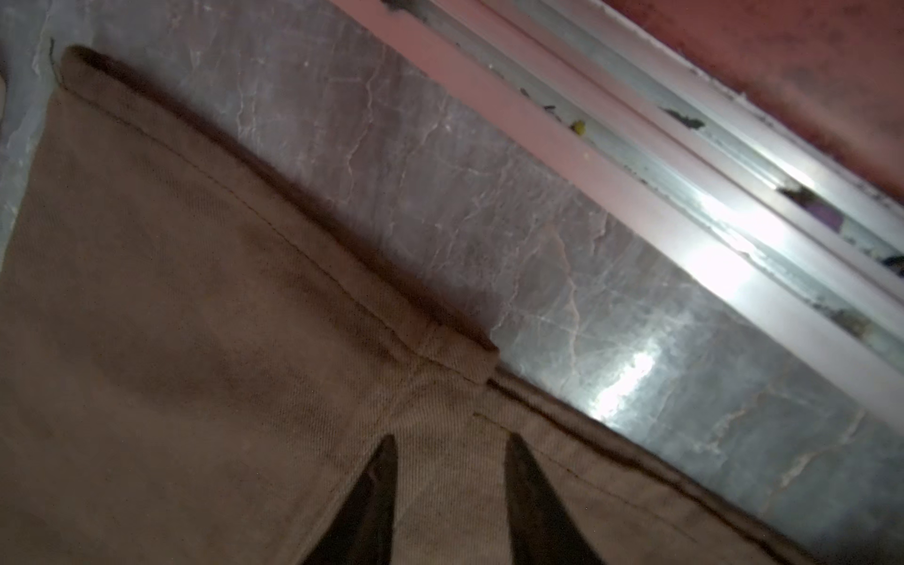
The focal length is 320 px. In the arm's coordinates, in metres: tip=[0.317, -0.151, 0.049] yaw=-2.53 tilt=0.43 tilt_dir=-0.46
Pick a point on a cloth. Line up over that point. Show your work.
Cloth: pixel (218, 361)
Where the gripper would land: (460, 402)
Error right in the image ≈ -0.105 m
Error up in the image ≈ 0.010 m
Image right, in the arm's axes = (cos(yaw), sin(yaw)) = (cos(-2.53), sin(-2.53)) = (-0.819, -0.574)
Image up, in the arm's axes = (-sin(yaw), cos(yaw)) = (0.574, -0.819)
Move = error right × image right + error up × image up = -0.105 × (-0.819, -0.574) + 0.010 × (0.574, -0.819) = (0.092, 0.052) m
Goal = tip + move = (0.317, -0.151) + (0.092, 0.052) = (0.409, -0.099) m
Length of the move = √(0.092² + 0.052²) = 0.106 m
Lined up before moving (within 0.02 m)? 0.106 ≥ 0.02, so no
